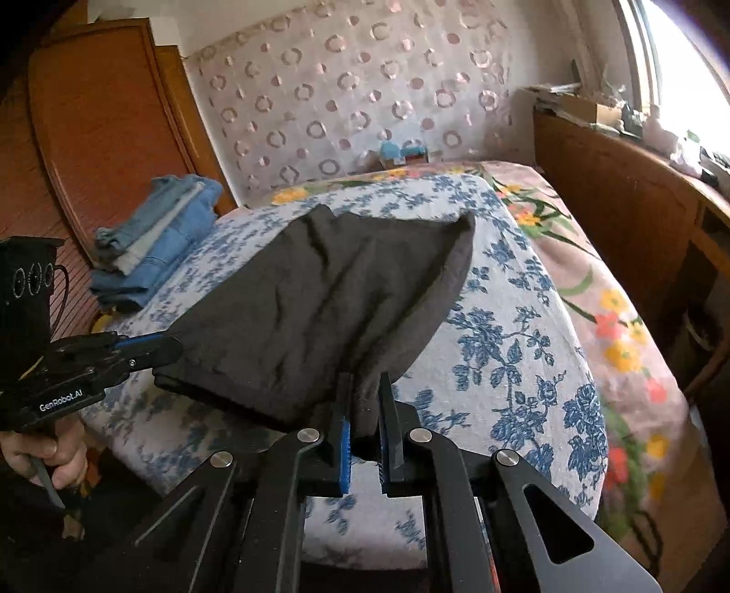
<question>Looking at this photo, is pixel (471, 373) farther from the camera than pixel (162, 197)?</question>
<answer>Nope.</answer>
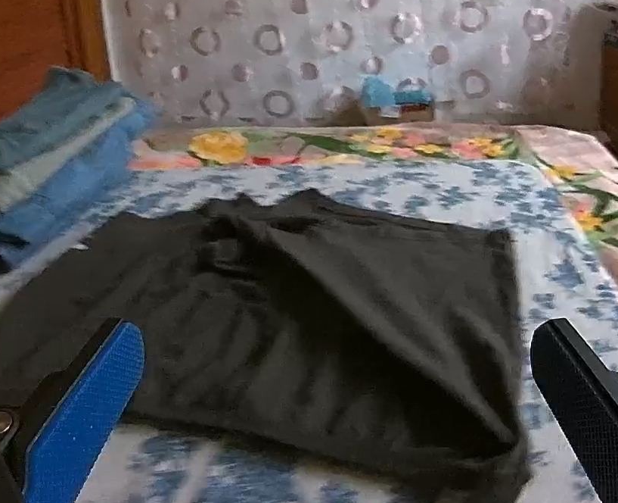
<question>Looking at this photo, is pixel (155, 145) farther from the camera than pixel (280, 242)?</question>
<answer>Yep.</answer>
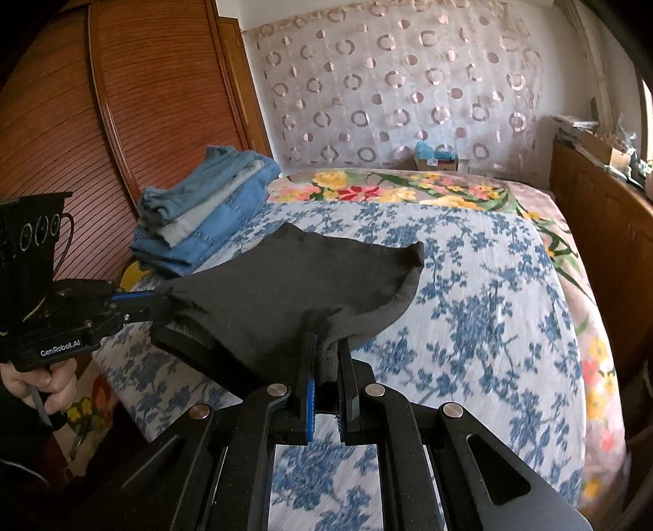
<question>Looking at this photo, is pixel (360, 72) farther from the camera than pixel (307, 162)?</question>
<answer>Nope.</answer>
